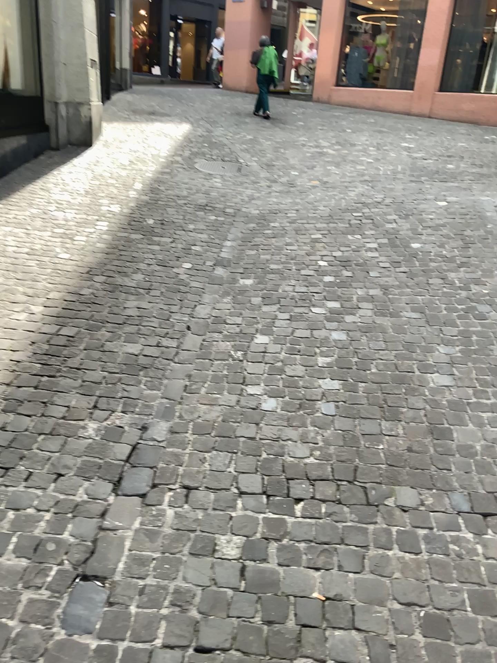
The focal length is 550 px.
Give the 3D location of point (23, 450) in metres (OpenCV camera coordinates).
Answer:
(-0.90, 0.51, 2.21)

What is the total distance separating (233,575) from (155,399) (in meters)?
1.04

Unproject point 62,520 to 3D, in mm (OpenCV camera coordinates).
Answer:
(-647, 685, 1920)

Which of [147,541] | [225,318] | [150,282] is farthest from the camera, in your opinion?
[150,282]

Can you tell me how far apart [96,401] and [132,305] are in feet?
3.41

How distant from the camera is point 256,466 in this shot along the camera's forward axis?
7.27 feet

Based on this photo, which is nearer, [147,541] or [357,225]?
[147,541]

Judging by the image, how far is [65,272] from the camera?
386 cm

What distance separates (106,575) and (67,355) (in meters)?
1.42

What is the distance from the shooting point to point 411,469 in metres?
2.20

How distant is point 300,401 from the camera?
2615mm

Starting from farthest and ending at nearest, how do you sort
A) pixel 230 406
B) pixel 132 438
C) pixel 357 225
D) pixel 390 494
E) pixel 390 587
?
pixel 357 225
pixel 230 406
pixel 132 438
pixel 390 494
pixel 390 587

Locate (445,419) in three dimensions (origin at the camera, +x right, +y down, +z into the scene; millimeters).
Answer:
(890, 429, 2477)

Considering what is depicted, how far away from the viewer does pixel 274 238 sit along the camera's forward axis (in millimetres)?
4699

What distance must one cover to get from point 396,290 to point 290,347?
3.56ft

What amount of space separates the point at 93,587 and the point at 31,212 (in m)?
3.96

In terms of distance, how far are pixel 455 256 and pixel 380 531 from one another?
9.48 ft

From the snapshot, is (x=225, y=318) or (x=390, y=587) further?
(x=225, y=318)

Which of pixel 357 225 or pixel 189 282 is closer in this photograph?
pixel 189 282

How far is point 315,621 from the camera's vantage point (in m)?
1.61

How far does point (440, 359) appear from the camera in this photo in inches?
115

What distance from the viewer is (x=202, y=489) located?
6.87 feet

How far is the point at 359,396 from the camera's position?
2656 mm
